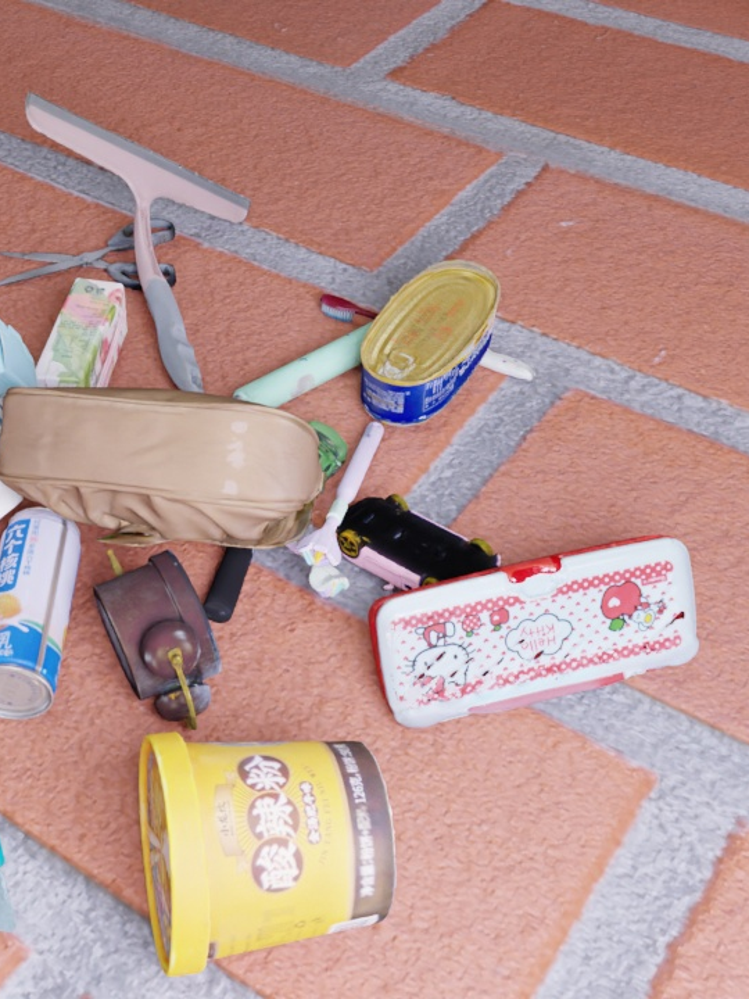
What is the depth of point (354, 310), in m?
1.005
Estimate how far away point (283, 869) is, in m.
0.594
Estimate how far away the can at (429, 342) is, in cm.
96.0
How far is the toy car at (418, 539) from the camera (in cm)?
83.0
